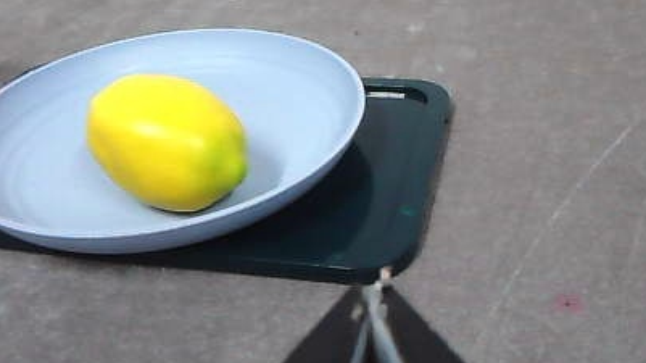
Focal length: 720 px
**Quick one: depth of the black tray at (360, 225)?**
0.322m

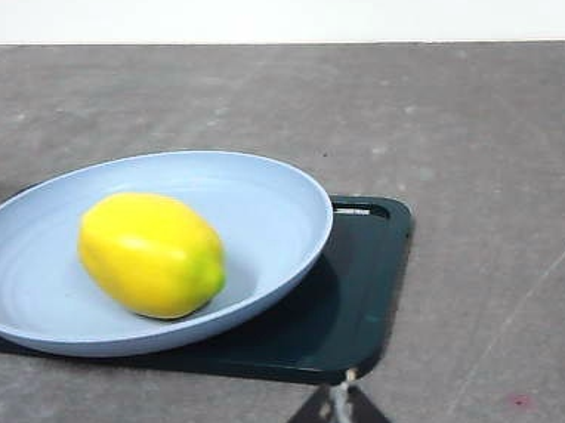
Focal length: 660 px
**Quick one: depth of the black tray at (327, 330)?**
0.323m

